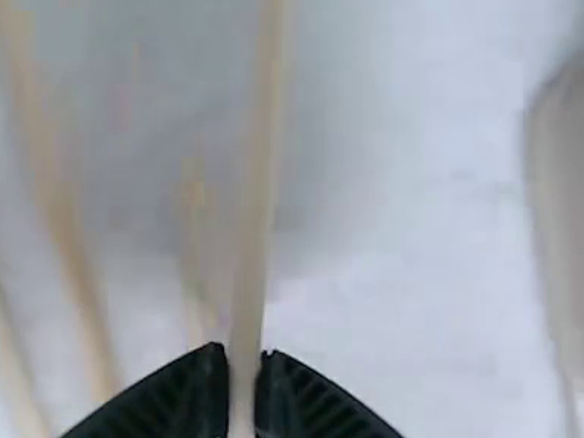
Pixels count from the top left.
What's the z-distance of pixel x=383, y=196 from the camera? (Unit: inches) 5.9 in
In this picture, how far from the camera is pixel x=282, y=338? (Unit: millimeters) 150 mm
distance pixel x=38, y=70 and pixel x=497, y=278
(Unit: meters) 0.108 m
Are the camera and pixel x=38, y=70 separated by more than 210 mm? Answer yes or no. no
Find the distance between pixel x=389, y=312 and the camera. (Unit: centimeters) 15.5 cm
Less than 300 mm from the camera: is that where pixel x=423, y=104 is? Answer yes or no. yes
